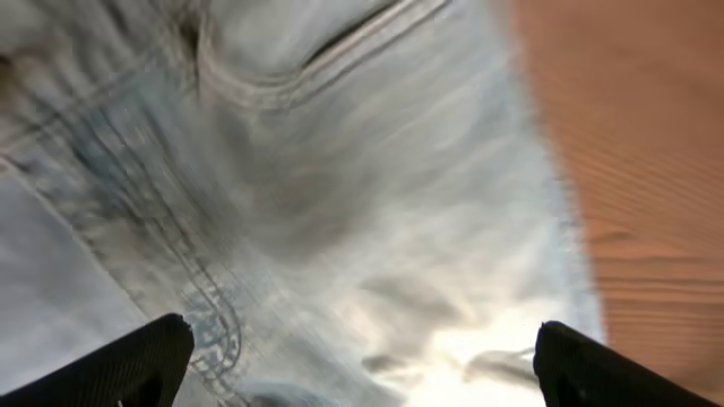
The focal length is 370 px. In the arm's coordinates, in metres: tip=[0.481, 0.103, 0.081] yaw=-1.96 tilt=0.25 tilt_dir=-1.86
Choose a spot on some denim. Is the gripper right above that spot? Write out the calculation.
Denim: at (279, 153)
Where the gripper would land: (316, 199)
Gap right in the image ~ -0.015 m
Gap up in the image ~ 0.023 m
Image right, in the arm's axes = (cos(yaw), sin(yaw)) = (cos(-1.96), sin(-1.96)) = (-0.379, -0.925)
Image up, in the arm's axes = (-sin(yaw), cos(yaw)) = (0.925, -0.379)
Move = gap right * image right + gap up * image up = -0.015 * (-0.379, -0.925) + 0.023 * (0.925, -0.379) = (0.027, 0.005) m
Target = tip + move = (0.481, 0.103) + (0.027, 0.005) = (0.508, 0.108) m
Length of the move = sqrt(0.027**2 + 0.005**2) = 0.027 m
Lined up (within 0.02 m)? 0.027 >= 0.02, so no
